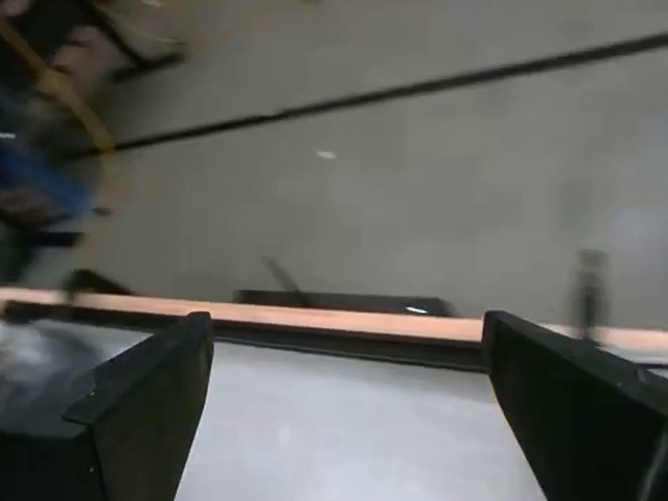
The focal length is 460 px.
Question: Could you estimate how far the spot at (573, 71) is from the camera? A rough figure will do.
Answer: About 152 cm.

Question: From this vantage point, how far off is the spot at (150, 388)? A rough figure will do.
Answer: About 7 cm.

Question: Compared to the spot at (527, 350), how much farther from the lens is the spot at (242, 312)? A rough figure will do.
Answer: About 39 cm.

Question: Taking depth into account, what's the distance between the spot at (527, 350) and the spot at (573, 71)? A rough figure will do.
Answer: About 172 cm.

